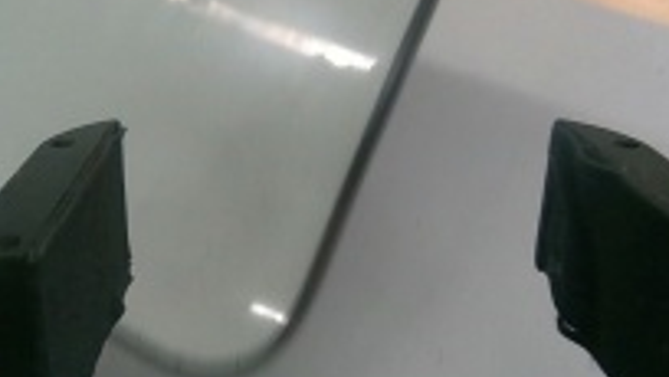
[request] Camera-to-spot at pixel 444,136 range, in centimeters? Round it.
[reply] 31cm
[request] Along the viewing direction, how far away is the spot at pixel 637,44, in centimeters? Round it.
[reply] 36cm
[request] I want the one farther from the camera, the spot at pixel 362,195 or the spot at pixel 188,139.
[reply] the spot at pixel 362,195
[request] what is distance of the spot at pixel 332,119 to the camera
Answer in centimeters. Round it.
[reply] 20cm
